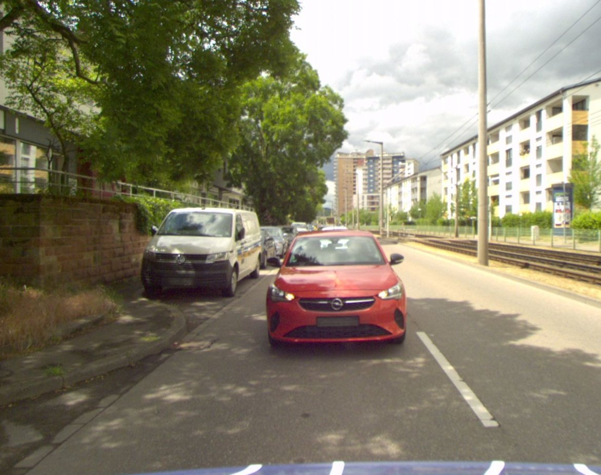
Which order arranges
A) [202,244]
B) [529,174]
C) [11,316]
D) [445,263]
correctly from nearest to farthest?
1. [11,316]
2. [202,244]
3. [445,263]
4. [529,174]

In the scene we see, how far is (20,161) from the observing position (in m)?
14.6

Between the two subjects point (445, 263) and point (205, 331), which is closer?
point (205, 331)

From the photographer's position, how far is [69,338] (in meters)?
6.18

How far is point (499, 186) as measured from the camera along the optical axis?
57.2 m

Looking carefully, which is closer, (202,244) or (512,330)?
(512,330)

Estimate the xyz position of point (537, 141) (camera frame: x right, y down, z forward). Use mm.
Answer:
(24659, -9878, 46667)

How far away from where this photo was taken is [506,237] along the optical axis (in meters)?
33.7

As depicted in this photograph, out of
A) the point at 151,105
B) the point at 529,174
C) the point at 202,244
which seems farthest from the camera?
the point at 529,174

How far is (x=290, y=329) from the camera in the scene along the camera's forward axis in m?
5.24

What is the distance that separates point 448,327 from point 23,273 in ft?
22.8

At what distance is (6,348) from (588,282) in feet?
41.8

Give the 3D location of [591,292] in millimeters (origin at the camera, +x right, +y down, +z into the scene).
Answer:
(7146, 1326, 10951)

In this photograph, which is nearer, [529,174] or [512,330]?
[512,330]

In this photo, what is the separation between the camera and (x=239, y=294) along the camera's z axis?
38.0 ft

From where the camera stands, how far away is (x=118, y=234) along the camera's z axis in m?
11.0

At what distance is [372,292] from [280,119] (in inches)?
1021

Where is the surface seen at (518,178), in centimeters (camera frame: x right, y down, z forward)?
(2481, -663, 5098)

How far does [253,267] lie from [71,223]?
4851mm

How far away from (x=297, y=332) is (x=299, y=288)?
734mm

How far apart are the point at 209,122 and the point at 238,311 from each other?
3.91m

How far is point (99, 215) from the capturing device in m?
10.2

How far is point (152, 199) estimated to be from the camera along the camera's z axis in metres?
15.1
